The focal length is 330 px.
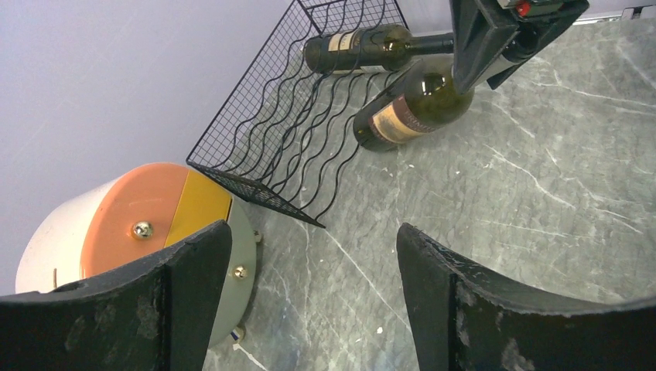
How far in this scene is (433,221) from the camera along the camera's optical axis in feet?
1.391

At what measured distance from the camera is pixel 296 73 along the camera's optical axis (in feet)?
2.383

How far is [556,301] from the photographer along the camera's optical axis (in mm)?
63

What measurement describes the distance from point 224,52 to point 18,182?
0.420m

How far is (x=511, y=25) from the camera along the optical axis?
225mm

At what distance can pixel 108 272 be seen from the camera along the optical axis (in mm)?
86

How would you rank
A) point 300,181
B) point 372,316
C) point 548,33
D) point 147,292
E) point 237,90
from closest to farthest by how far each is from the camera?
1. point 147,292
2. point 548,33
3. point 372,316
4. point 300,181
5. point 237,90

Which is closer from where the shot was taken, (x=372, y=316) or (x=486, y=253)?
(x=486, y=253)

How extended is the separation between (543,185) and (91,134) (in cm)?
67.1

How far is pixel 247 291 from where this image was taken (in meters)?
0.488

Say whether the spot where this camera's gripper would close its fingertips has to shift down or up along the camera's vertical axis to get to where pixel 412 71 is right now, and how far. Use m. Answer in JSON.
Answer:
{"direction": "up", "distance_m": 0.139}

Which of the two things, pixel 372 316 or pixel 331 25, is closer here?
pixel 372 316

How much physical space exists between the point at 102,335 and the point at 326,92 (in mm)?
645

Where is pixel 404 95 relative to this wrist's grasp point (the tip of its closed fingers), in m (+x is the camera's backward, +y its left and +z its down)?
(-0.208, -0.089, -0.116)

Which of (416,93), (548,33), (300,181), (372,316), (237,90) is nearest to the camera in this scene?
(548,33)

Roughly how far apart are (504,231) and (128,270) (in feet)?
1.255

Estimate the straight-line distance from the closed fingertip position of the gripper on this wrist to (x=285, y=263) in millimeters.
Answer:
383

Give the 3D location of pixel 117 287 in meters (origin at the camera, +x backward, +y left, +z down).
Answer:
(-0.073, 0.047, 0.022)

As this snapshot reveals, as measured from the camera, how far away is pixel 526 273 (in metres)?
0.343

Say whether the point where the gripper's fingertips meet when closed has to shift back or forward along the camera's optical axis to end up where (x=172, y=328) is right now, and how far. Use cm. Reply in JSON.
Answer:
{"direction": "back", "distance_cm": 5.8}

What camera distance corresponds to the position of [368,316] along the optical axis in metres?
0.406

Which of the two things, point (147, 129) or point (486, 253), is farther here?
point (147, 129)

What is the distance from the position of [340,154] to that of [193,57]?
0.356 m

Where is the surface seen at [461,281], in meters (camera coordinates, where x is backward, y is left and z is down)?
(-0.081, -0.033, 0.023)

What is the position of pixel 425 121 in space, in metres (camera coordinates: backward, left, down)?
(-0.366, -0.108, -0.072)

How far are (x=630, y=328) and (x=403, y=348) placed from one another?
371 mm

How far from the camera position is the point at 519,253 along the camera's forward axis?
0.356 metres
